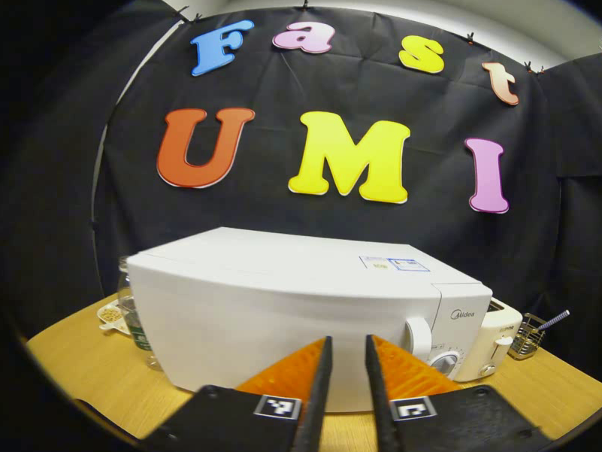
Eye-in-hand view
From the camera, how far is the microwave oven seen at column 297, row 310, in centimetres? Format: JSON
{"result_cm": 18.2}

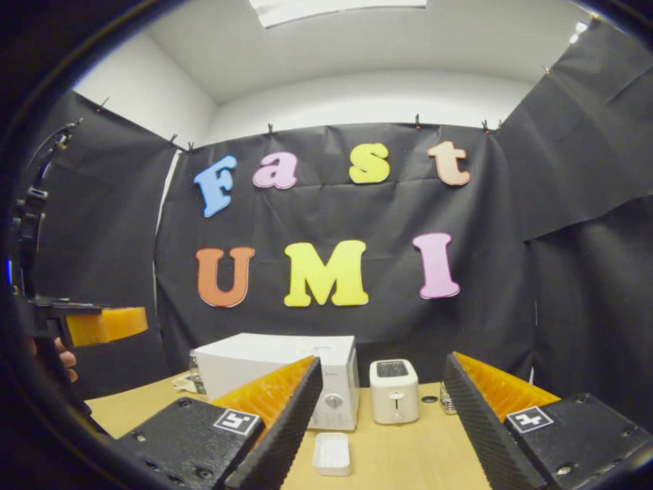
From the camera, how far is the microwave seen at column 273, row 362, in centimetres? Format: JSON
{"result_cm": 55.1}

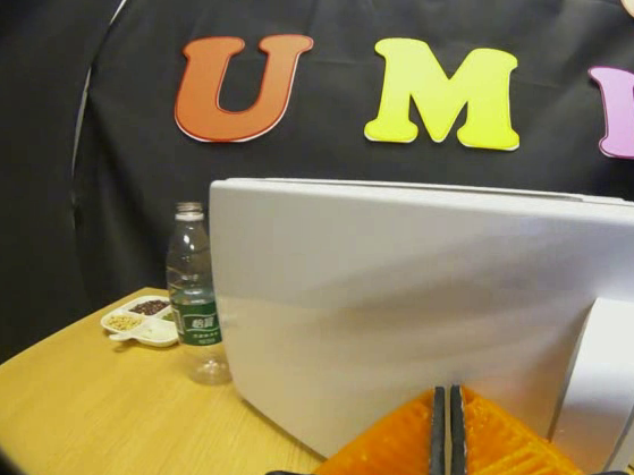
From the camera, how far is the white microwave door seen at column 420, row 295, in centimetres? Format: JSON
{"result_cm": 14.2}

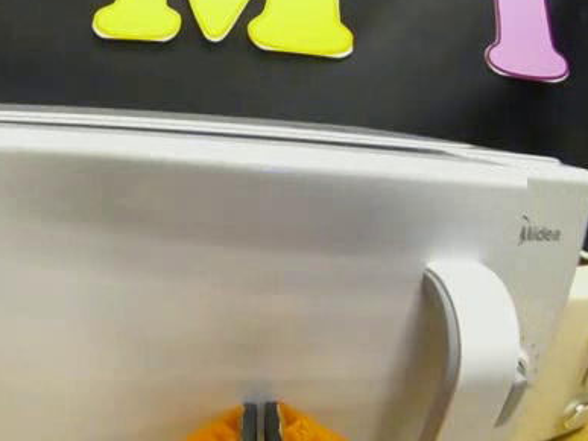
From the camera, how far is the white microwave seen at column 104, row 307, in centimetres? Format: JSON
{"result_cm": 12.4}

